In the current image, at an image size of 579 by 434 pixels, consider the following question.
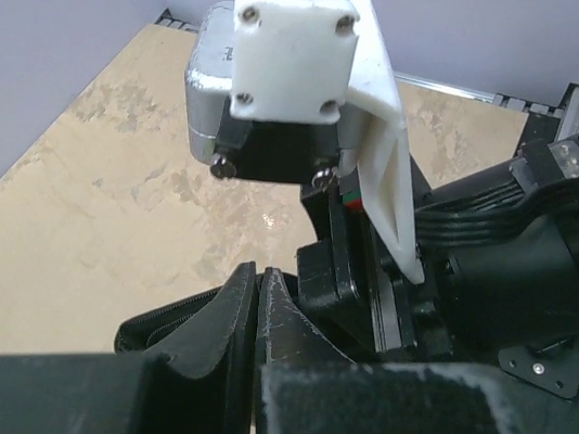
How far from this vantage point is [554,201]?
11.2 centimetres

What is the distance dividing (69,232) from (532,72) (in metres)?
0.685

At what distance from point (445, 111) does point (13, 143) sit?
0.683 meters

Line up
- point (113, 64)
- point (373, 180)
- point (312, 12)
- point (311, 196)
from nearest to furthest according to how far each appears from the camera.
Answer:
point (312, 12), point (373, 180), point (311, 196), point (113, 64)

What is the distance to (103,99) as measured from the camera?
2.399 ft

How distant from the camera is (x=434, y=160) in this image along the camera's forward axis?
1.809ft

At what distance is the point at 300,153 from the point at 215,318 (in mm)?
41

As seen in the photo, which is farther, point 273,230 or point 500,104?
point 500,104

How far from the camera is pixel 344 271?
0.375ft

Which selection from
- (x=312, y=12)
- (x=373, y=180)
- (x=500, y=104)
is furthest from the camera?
(x=500, y=104)

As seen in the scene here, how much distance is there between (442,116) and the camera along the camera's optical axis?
583 mm

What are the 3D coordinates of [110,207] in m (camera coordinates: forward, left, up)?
(0.610, 0.261, 0.013)

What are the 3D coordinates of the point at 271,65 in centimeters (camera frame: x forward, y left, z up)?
(7.1, 0.3, 2.6)

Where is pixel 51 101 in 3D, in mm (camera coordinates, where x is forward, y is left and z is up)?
(714, 412, 200)

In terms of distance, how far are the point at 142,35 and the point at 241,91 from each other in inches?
33.31

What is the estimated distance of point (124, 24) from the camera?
78.0 cm

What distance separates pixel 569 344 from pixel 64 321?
22.41 inches

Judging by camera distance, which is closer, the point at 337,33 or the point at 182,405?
the point at 182,405

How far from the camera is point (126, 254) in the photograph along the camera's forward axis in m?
0.565

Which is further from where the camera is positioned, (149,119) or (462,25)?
(149,119)

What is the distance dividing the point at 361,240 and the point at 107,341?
18.73 inches

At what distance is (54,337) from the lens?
52.4 centimetres

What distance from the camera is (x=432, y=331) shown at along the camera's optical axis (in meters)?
0.108
